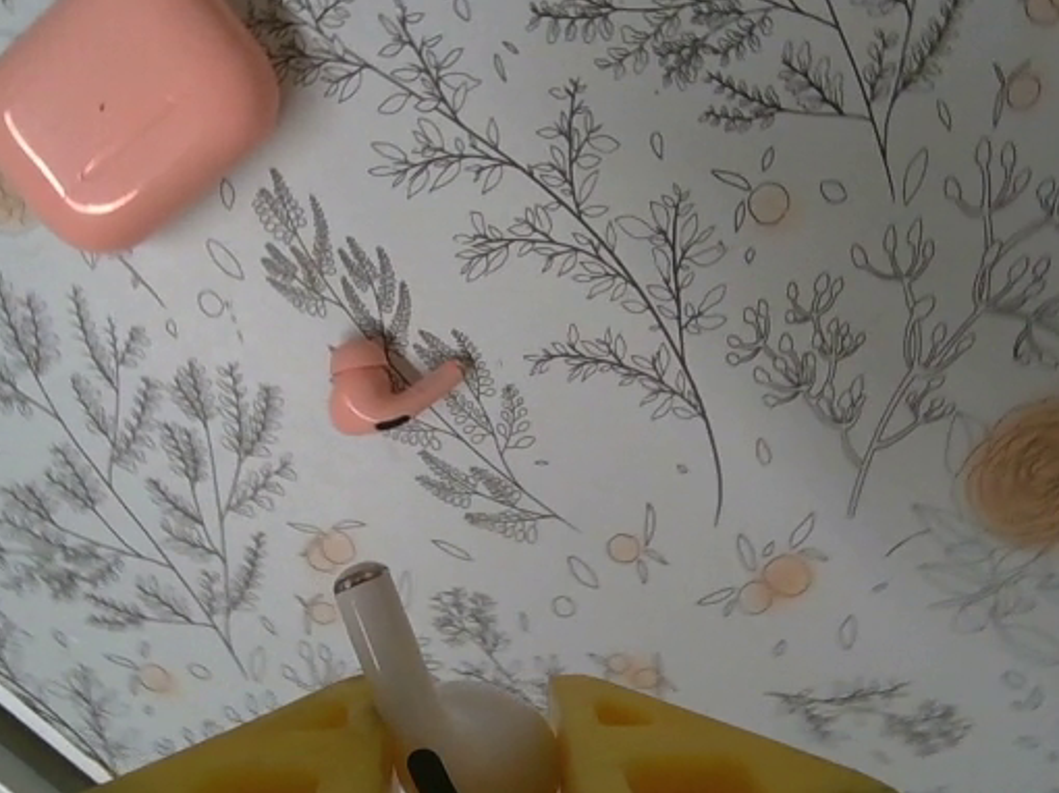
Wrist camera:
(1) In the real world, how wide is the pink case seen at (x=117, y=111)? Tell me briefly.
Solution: Somewhere near 2.3 inches.
